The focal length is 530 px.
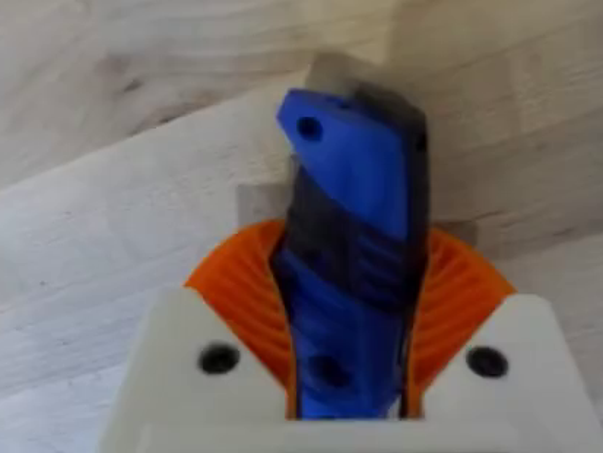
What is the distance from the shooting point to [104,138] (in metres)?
0.193

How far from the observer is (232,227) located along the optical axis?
202 millimetres

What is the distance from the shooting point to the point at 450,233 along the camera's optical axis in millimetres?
189

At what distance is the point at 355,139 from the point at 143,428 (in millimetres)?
93

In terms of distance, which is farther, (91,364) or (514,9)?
(91,364)

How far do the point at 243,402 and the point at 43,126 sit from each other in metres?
0.139

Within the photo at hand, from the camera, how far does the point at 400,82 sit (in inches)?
6.55

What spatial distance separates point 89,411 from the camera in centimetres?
26.6

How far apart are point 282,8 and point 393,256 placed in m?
0.082

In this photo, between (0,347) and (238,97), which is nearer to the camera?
(238,97)

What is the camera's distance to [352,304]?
0.163m

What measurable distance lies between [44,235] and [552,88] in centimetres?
19.3

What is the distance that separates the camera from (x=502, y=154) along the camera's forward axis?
172 mm

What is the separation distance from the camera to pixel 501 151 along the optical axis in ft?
0.565

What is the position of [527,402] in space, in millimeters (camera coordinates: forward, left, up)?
(103, -45, -35)

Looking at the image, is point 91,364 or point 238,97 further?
point 91,364

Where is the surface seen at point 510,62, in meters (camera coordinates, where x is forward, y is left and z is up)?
(0.158, -0.064, 0.050)

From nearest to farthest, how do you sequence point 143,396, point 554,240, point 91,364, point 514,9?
point 143,396
point 514,9
point 554,240
point 91,364

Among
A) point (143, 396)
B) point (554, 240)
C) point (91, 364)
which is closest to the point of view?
point (143, 396)

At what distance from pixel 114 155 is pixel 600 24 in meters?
0.164

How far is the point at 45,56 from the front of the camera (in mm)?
182

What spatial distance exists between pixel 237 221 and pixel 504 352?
11.3 cm

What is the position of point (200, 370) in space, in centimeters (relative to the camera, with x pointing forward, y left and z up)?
(11.5, 2.1, -3.1)
